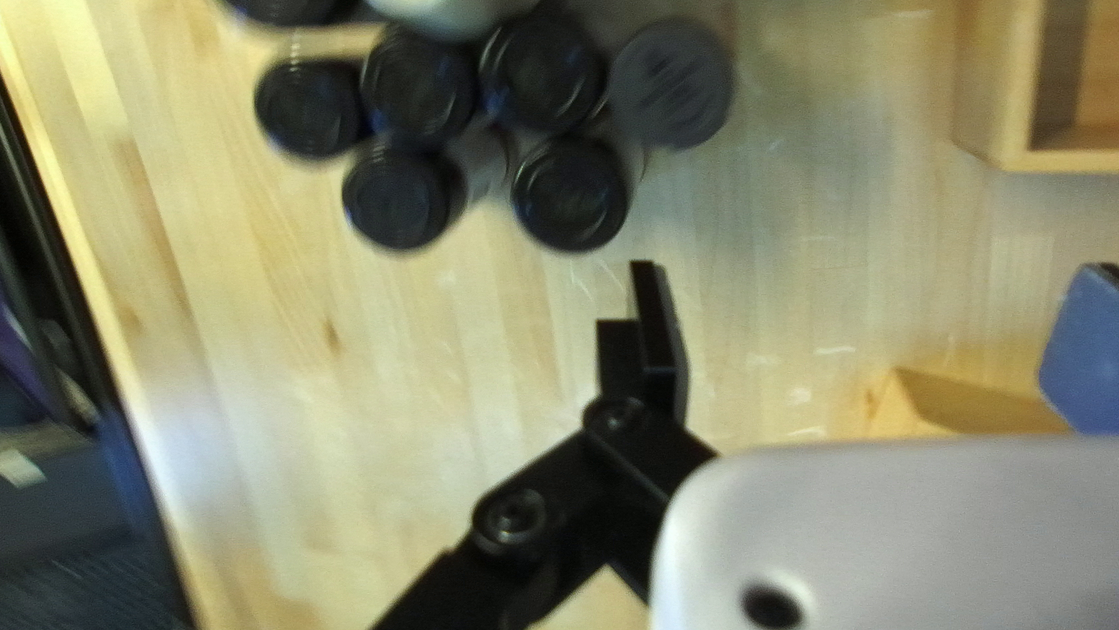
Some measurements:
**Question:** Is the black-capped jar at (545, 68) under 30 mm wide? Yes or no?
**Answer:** no

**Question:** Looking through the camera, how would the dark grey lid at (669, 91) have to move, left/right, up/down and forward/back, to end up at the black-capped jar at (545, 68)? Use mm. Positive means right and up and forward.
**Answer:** [-42, +10, +8]

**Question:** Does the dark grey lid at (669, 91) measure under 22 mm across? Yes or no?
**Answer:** no

